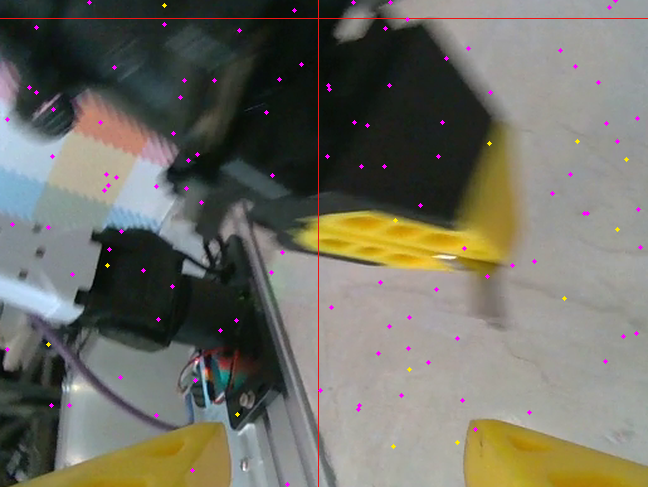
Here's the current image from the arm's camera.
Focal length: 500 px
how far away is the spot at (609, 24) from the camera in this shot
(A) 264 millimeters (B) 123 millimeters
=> A
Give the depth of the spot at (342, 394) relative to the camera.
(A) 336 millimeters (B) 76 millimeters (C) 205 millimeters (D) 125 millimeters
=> A
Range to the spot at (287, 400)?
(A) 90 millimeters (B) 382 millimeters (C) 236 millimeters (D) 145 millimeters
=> B
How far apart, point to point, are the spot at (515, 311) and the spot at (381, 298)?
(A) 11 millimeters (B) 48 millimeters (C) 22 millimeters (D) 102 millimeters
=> D
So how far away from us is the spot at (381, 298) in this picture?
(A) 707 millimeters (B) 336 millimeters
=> B
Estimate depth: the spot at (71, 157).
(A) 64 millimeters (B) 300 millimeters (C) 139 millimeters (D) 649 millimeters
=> D
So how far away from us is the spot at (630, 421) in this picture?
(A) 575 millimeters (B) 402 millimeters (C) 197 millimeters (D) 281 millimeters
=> C
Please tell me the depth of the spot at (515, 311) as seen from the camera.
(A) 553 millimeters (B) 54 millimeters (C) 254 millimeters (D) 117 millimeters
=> C
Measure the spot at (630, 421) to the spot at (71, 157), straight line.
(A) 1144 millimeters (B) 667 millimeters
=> B
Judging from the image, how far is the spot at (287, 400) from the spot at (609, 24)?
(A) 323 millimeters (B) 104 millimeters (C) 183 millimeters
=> A
